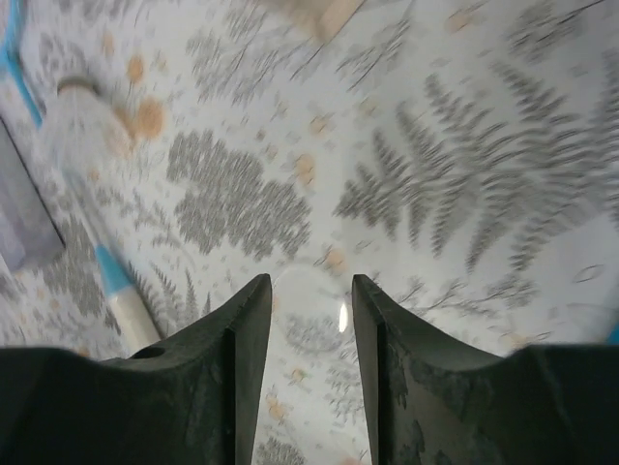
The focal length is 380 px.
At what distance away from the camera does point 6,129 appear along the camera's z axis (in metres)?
0.397

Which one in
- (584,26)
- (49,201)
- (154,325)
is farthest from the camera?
(49,201)

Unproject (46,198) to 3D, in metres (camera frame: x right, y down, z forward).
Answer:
(-0.274, -0.039, 0.385)

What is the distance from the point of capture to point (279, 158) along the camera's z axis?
0.787ft

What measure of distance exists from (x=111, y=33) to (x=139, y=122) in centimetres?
7.2

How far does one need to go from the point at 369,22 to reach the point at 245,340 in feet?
0.582

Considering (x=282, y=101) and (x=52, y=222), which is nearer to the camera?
(x=282, y=101)

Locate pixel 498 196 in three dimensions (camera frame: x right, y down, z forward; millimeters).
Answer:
(90, -20, 183)

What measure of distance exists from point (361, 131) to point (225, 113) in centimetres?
9.8

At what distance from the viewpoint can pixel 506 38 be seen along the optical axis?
0.555 feet

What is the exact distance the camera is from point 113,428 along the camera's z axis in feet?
0.136

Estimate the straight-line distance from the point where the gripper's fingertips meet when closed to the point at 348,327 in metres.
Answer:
0.100

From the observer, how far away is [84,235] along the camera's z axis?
36.3 centimetres

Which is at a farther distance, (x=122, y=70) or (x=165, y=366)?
(x=122, y=70)

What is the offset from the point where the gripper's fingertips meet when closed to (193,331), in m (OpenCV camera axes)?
(-0.027, 0.003, -0.059)

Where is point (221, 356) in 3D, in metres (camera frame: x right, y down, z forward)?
(-0.019, 0.024, 0.076)

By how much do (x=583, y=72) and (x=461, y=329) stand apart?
13.3cm

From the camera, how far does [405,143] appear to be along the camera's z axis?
0.656ft

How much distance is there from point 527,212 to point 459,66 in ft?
0.252

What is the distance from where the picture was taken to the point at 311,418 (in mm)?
267

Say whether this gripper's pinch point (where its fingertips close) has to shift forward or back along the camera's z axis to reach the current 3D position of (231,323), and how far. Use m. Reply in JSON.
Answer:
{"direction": "back", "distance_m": 0.054}

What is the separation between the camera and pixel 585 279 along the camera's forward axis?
172mm

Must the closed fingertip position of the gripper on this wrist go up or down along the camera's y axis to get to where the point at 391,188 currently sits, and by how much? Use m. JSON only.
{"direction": "up", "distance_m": 0.046}

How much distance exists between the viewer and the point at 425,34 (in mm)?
185

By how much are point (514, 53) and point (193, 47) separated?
0.198 metres

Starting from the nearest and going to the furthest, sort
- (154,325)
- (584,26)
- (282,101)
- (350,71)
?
(584,26), (350,71), (282,101), (154,325)

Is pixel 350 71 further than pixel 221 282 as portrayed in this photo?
No
